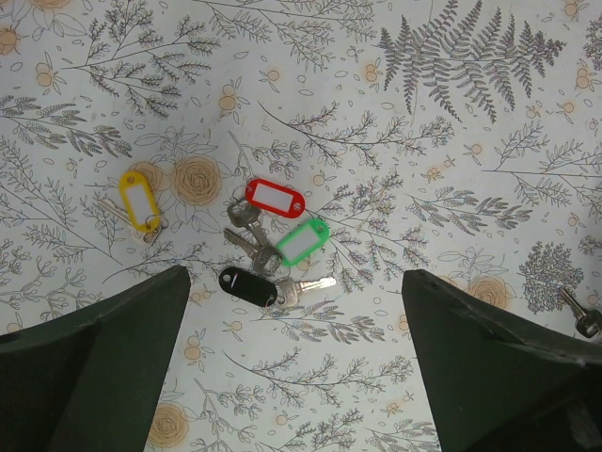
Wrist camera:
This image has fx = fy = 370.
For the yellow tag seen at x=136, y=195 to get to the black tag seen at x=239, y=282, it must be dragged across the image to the right.
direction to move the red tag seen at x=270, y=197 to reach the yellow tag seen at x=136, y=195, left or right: left
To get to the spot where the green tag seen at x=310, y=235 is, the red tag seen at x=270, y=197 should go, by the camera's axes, 0.03 metres right, 0.03 metres down and 0.00 metres forward.
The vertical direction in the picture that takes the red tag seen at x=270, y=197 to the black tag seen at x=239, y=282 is down.
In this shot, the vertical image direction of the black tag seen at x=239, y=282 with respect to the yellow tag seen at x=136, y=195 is down.
